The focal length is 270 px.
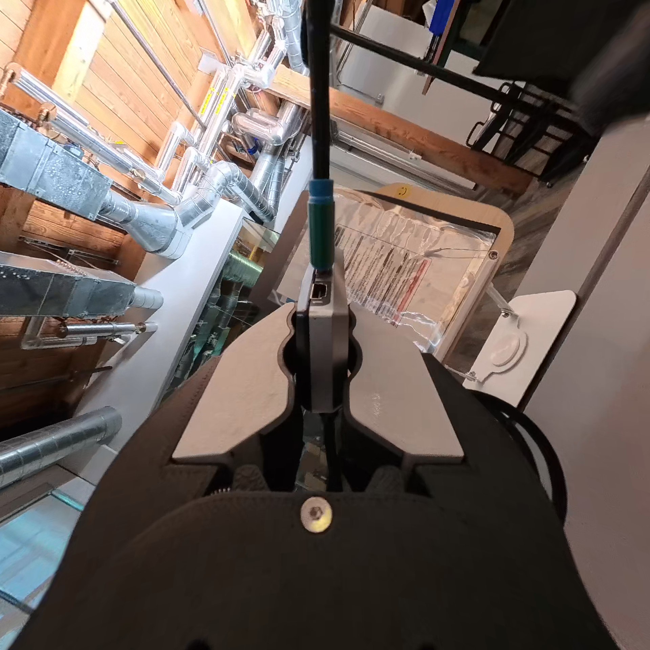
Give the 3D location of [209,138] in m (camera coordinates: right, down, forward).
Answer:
(-1.070, -1.730, 2.531)

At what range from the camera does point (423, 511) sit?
50 millimetres

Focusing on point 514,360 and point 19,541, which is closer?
point 514,360

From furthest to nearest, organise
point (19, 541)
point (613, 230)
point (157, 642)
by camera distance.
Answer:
point (19, 541)
point (613, 230)
point (157, 642)

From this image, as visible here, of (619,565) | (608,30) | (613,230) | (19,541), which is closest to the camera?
(619,565)

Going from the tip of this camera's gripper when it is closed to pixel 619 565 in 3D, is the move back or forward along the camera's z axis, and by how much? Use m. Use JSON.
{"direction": "forward", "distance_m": 0.074}

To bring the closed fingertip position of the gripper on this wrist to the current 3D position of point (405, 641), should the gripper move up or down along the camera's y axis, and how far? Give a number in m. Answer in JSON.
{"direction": "down", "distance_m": 0.052}

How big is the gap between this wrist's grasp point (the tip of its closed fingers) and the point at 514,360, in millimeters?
431

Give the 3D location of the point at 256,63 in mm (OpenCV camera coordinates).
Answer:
(-624, -2376, 2481)

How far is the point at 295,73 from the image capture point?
8.803 ft

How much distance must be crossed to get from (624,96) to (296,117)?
144.90 inches

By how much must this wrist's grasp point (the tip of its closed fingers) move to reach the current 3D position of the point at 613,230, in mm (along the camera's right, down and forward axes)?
(411, -126, 244)

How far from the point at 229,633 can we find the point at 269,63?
341.2 cm

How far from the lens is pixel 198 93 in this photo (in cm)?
281.5

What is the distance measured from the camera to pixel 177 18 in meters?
2.376

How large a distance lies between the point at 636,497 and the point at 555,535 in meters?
0.300

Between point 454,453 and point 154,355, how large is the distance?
338.0 cm

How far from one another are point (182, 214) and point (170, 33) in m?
1.505

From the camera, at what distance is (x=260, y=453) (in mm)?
67

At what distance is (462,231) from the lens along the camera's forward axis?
413 mm

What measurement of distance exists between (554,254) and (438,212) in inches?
9.64

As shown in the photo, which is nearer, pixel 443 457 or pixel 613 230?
pixel 443 457

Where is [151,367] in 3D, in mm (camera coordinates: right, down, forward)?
(-1839, 447, 2891)

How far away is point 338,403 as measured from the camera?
10.1cm

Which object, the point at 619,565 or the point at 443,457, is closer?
the point at 443,457

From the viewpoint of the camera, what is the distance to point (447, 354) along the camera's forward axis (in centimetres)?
39.3

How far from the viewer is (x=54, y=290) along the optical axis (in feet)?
5.761
